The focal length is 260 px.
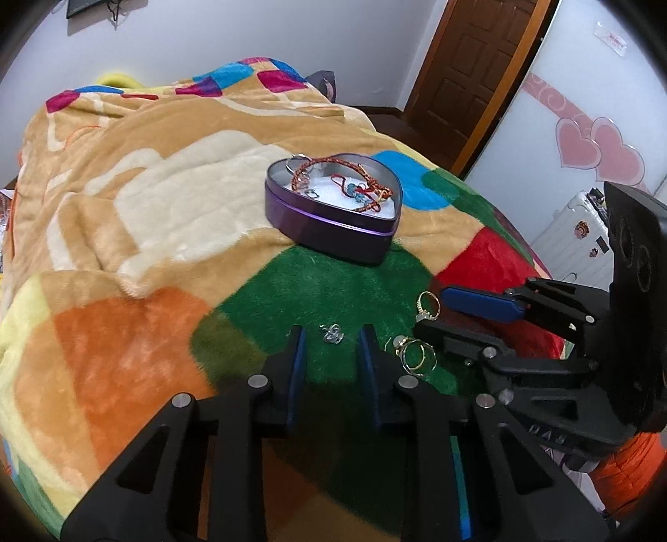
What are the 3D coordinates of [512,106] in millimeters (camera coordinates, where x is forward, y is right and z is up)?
(712, 751, 680)

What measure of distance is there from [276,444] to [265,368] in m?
0.035

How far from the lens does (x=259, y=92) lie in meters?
0.499

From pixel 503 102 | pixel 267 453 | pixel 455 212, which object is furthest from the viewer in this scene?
pixel 503 102

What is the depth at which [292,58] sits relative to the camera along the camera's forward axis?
109.3 cm

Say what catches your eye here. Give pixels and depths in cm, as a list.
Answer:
- heart-shaped tin (333,233): 15.3 cm
- small silver charm (332,334): 13.2 cm
- blanket (333,284): 15.4 cm

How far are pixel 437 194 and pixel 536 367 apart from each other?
0.198 m

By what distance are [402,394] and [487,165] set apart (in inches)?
48.29

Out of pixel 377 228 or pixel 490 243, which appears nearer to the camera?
pixel 377 228

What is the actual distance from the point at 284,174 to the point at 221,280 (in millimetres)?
86

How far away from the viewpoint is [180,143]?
0.202 metres

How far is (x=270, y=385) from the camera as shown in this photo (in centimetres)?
7.9

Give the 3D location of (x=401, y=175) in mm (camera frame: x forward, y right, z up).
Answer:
(250, 71, 98)

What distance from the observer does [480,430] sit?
5.2 centimetres

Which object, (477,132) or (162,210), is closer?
(162,210)

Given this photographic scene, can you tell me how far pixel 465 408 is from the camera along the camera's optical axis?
0.204 feet

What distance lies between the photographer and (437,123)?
5.324ft

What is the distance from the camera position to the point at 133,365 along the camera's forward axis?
81 millimetres
